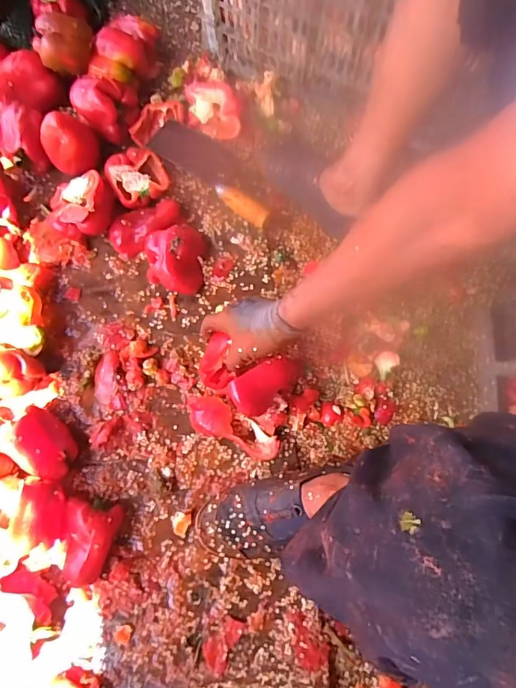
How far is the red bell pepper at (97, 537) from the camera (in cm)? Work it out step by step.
Edge pixels: (87, 502), (72, 587)
True size: about 10.8 cm
Size in the image = sqrt((87 - 72)^2 + (587 - 502)^2) = 86 px
Focal length: about 440 px
Distance = focal length * true size / size in the image = 440 * 10.8 / 86 = 55.3 cm
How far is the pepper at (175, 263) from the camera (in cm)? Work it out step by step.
Edge pixels: (184, 223), (184, 295)
True size: about 10.7 cm
Size in the image = 295 - 223 = 72 px
Distance = focal length * true size / size in the image = 440 * 10.7 / 72 = 65.4 cm
